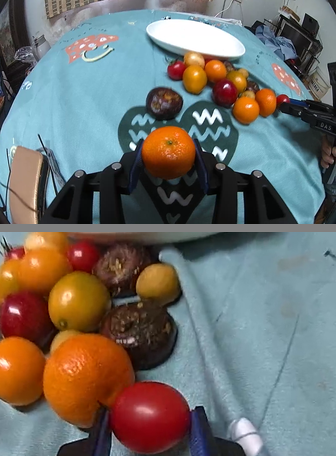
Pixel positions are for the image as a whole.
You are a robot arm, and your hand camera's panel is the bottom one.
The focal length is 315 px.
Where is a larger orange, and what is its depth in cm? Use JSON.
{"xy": [87, 379], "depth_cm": 13.2}
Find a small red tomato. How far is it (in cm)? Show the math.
Position in the image: (149, 416)
Opposite edges: (123, 390), (177, 445)
Apparent size = sqrt((177 - 123)**2 + (445 - 390)**2) = 77 px
True size ~ 3.0 cm
Distance from the camera = focal length * true size / apparent size = 315 * 3.0 / 77 = 12.3 cm
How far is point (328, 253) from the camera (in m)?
0.19
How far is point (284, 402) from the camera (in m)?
0.13
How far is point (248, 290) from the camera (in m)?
0.19
